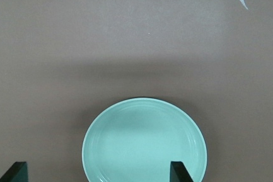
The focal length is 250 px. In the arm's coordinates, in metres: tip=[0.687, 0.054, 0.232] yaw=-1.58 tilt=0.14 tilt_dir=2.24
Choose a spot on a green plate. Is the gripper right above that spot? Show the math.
Green plate: pixel (143, 153)
Going straight down, the gripper lands at: (124, 87)
Gap right in the picture ≈ 0.030 m
Gap up in the picture ≈ -0.113 m
Picture right, in the arm's axes = (cos(yaw), sin(yaw)) = (cos(-1.58), sin(-1.58)) = (-0.009, -1.000)
Picture up, in the arm's axes = (-sin(yaw), cos(yaw)) = (1.000, -0.009)
Move = gap right · picture right + gap up · picture up = 0.030 · (-0.009, -1.000) + (-0.113) · (1.000, -0.009) = (-0.113, -0.029) m
Target = tip + move = (0.687, 0.054) + (-0.113, -0.029) = (0.574, 0.025) m
Length of the move = √((-0.113)² + (-0.029)²) = 0.117 m
Lined up (within 0.02 m)? 0.117 ≥ 0.02, so no
